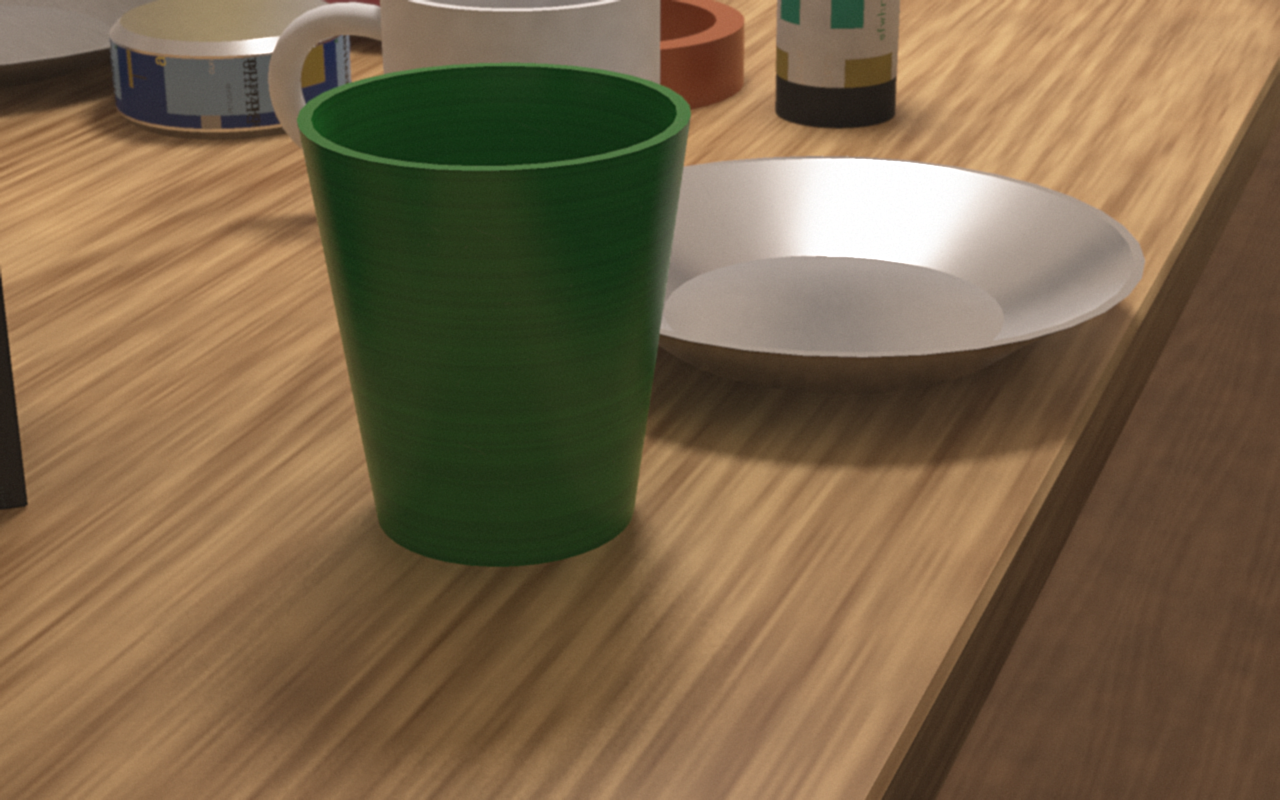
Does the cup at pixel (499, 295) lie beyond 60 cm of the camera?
Nope.
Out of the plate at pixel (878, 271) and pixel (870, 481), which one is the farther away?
It's the plate at pixel (878, 271).
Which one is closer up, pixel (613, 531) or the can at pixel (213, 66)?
Pixel (613, 531) is nearer.
